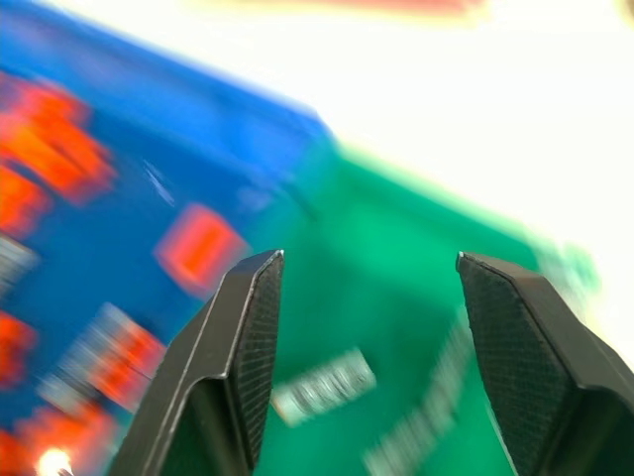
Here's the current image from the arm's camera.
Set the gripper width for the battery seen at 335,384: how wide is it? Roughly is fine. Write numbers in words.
two centimetres

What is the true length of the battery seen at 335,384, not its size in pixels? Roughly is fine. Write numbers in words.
five centimetres

